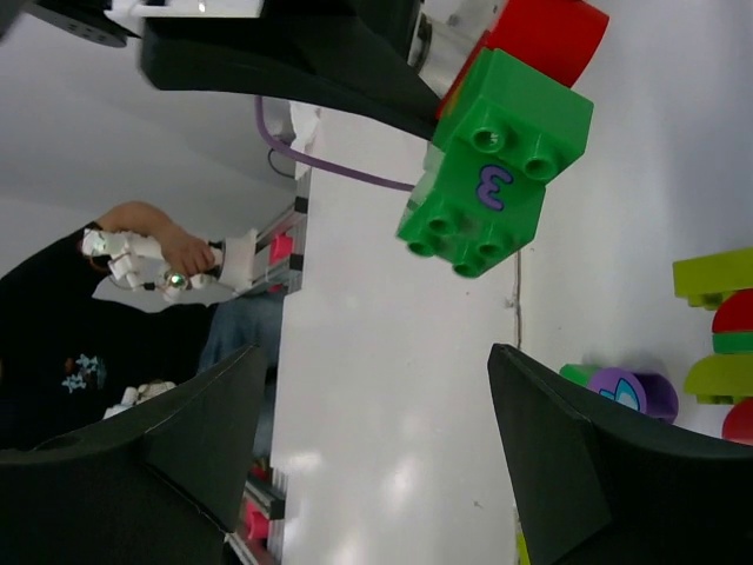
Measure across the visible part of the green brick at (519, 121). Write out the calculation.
Physical span: about 2.4 cm
Opposite edges: (499, 158), (545, 76)
Apparent span = sqrt((545 - 499)^2 + (158 - 76)^2) = 94 px
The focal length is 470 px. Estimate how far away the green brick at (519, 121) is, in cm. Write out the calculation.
Depth = focal length * physical span / apparent span = 470 * 2.4 / 94 = 12.0 cm
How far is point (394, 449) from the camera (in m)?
0.493
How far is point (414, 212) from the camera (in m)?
0.133
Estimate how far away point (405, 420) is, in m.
0.481
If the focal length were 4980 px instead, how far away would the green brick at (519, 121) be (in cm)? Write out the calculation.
Depth = focal length * physical span / apparent span = 4980 * 2.4 / 94 = 127.1 cm
